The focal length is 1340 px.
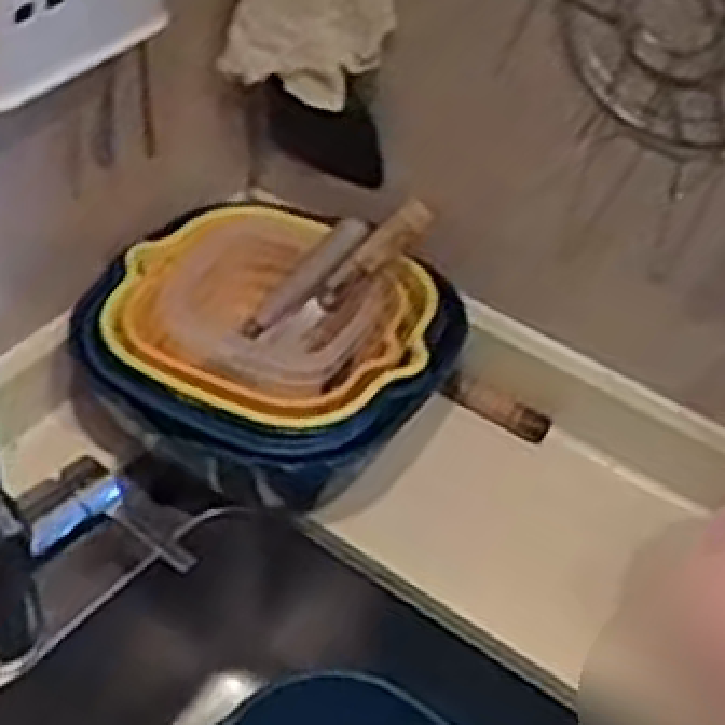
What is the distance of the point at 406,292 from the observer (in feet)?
3.004

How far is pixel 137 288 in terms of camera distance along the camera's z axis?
88.1 cm

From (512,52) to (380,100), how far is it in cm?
11.0

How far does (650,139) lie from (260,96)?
0.898ft

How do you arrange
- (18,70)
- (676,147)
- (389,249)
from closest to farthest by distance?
(18,70) < (676,147) < (389,249)

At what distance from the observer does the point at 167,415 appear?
0.820m

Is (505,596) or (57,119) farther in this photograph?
(505,596)

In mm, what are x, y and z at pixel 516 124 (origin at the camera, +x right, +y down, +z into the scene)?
(98, -153, 861)

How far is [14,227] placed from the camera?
0.884 meters

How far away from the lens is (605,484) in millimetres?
924

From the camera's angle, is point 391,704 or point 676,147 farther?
point 391,704

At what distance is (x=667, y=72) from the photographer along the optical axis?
2.498 feet

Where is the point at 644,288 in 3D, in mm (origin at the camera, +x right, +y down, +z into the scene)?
(182, -48, 876)

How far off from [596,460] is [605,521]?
4.2 cm

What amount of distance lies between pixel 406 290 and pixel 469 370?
0.080 meters

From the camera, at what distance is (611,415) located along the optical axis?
0.910m

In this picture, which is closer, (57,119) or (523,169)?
(57,119)

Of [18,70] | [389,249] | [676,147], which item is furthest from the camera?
[389,249]

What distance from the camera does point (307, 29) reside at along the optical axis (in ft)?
2.778

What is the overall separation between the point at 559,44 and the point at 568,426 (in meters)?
0.268

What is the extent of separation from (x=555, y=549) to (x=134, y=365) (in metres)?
0.319

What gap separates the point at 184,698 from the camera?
1.018 metres

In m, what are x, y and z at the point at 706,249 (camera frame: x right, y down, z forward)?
(0.211, -0.070, 0.833)
